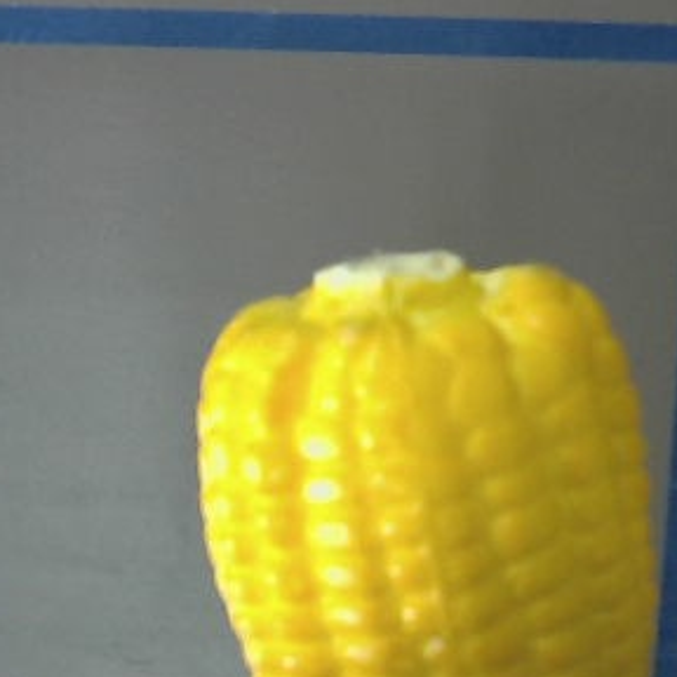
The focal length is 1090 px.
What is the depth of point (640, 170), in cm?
28.5
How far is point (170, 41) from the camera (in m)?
0.288
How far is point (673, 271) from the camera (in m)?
0.288
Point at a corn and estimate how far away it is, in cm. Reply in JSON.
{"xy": [429, 527], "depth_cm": 11.4}
